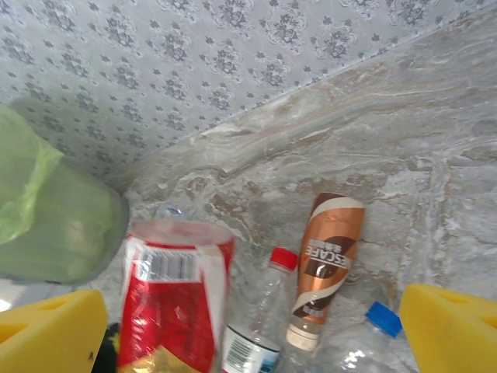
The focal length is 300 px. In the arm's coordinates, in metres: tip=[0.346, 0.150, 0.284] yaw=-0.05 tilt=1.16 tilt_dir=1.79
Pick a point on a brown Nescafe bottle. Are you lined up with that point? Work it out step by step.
Brown Nescafe bottle: pixel (331, 235)
Going straight down, the gripper lands at: (406, 370)
Error right in the picture ≈ -0.027 m
Error up in the picture ≈ 0.119 m
Picture right, in the arm's axes = (cos(yaw), sin(yaw)) = (cos(-0.05), sin(-0.05)) = (0.999, -0.050)
Picture up, in the arm's axes = (-sin(yaw), cos(yaw)) = (0.050, 0.999)
Move = error right · picture right + error up · picture up = -0.027 · (0.999, -0.050) + 0.119 · (0.050, 0.999) = (-0.021, 0.120) m
Goal = tip + move = (0.346, 0.150) + (-0.021, 0.120) = (0.325, 0.270) m
Length of the move = √((-0.021)² + 0.120²) = 0.122 m
Lined up (within 0.02 m)? 0.122 ≥ 0.02, so no
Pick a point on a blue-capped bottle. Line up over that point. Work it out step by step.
Blue-capped bottle: pixel (356, 350)
Going straight down, the gripper lands at: (406, 370)
Error right in the picture ≈ -0.041 m
Error up in the picture ≈ 0.020 m
Picture right, in the arm's axes = (cos(yaw), sin(yaw)) = (cos(-0.05), sin(-0.05)) = (0.999, -0.050)
Picture up, in the arm's axes = (-sin(yaw), cos(yaw)) = (0.050, 0.999)
Move = error right · picture right + error up · picture up = -0.041 · (0.999, -0.050) + 0.020 · (0.050, 0.999) = (-0.040, 0.022) m
Goal = tip + move = (0.346, 0.150) + (-0.040, 0.022) = (0.306, 0.172) m
Length of the move = √((-0.040)² + 0.022²) = 0.046 m
Lined up before the move (within 0.02 m)? 0.046 ≥ 0.02, so no
